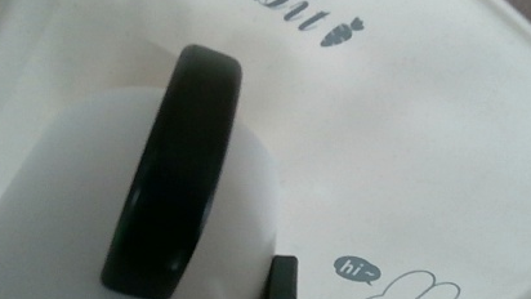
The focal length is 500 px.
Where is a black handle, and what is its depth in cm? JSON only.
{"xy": [163, 218], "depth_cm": 9.4}
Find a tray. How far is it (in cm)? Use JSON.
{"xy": [465, 179], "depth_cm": 22.7}
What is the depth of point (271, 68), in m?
0.19
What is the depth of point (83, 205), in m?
0.11
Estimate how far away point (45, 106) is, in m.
0.19
